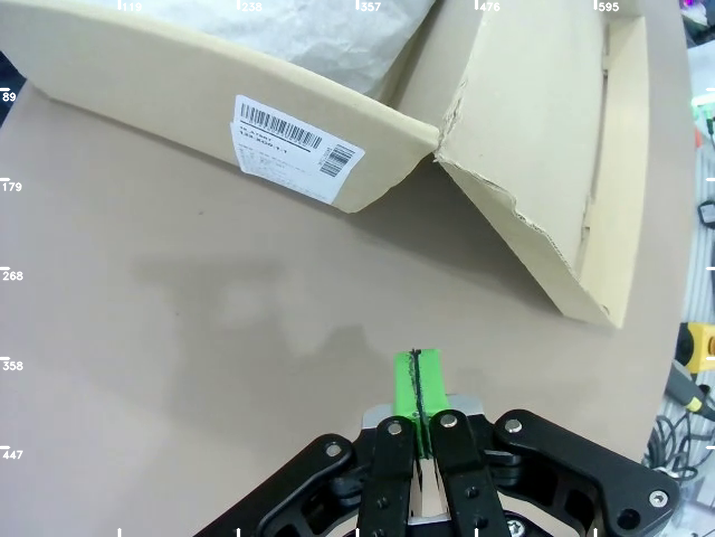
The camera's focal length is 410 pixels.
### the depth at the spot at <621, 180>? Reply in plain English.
Measured from the camera, the spot at <621, 180> is 27.4 cm away.

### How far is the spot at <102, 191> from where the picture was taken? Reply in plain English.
Looking through the camera, the spot at <102, 191> is about 19.5 cm away.

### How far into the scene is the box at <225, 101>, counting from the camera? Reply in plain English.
Relative to the camera, the box at <225, 101> sits at a depth of 13.1 cm.

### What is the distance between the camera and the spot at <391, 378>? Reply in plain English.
The distance from the camera to the spot at <391, 378> is 23.9 cm.

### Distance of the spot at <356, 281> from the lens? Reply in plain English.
The spot at <356, 281> lies at roughly 23.5 cm from the camera.

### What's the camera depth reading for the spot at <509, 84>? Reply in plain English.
The spot at <509, 84> has a depth from the camera of 14.6 cm.

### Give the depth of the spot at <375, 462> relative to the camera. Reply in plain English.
Relative to the camera, the spot at <375, 462> sits at a depth of 9.6 cm.

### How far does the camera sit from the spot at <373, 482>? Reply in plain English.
The distance between the lens and the spot at <373, 482> is 8.8 cm.

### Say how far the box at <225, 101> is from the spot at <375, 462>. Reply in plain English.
The distance separating the box at <225, 101> and the spot at <375, 462> is roughly 12.7 cm.

